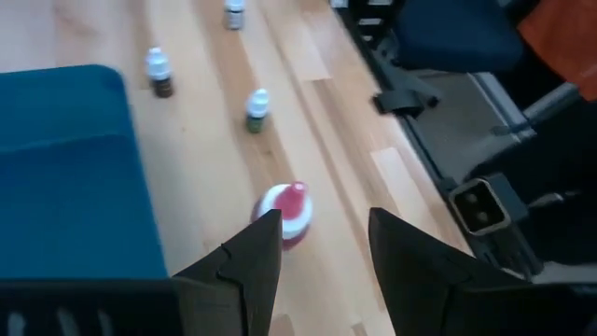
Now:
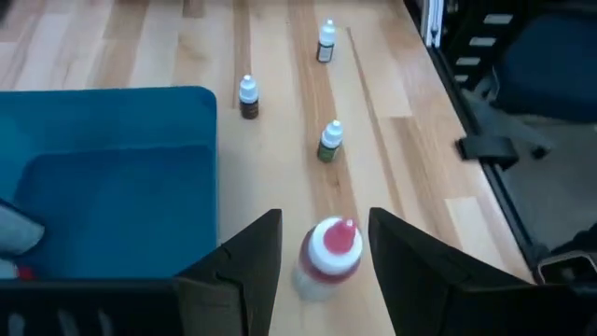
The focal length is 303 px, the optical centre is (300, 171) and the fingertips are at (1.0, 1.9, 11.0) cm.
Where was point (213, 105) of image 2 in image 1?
[121, 85]
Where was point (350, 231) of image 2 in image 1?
[300, 196]
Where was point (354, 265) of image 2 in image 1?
[306, 226]
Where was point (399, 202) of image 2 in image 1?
[331, 161]
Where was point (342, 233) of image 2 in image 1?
[293, 199]
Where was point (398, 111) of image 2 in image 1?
[316, 74]
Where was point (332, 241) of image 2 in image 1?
[283, 208]
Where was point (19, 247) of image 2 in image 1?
out of view
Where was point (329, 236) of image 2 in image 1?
[280, 204]
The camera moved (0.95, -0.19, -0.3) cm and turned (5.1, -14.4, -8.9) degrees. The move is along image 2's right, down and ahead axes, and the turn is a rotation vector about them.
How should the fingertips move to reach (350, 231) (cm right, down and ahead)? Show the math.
Match in image 1: (300, 196)
Lens distortion: small
Corrected for the turn = (300, 196) rotated by (-5.1, 14.4, 8.9) degrees = (372, 230)
Parallax in x = 372 - 350 = 22 px
Pixels from centre = 372 - 300 = 72 px
Depth = (focal length * move right - pixels from centre * move ahead) / parallax = (303 * 0.95 - 72 * (-0.3)) / 22 = (287.85 - (-21.6)) / 22 = 309.45 / 22 = 14.1 cm
Right of the camera = (x - centre x) * depth / focal length = (350 - 300) * 14.1 / 303 = 2.3 cm
Down from the camera = (y - centre y) * depth / focal length = (231 - 171) * 14.1 / 303 = 2.8 cm
From the fingertips = (right, down, depth) - fingertips = (2.3, 2.8, 14.1) - (1.0, 1.9, 11.0) = (1.3, 0.9, 3.1) cm
Would closing now pinch that exact spot? no
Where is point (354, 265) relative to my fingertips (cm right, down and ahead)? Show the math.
Match in image 1: (306, 226)
Lens distortion: small
Corrected for the turn = (306, 226) rotated by (-5.1, 14.4, 8.9) degrees = (373, 263)
Parallax in x = 373 - 354 = 19 px
Pixels from centre = 373 - 300 = 73 px
Depth = (focal length * move right - pixels from centre * move ahead) / parallax = (303 * 0.95 - 73 * (-0.3)) / 19 = (287.85 - (-21.9)) / 19 = 309.75 / 19 = 16.3 cm
Right of the camera = (x - centre x) * depth / focal length = (354 - 300) * 16.3 / 303 = 2.9 cm
Down from the camera = (y - centre y) * depth / focal length = (265 - 171) * 16.3 / 303 = 5.1 cm
From the fingertips = (right, down, depth) - fingertips = (2.9, 5.1, 16.3) - (1.0, 1.9, 11.0) = (1.9, 3.2, 5.3) cm
Would closing now pinch that exact spot? no
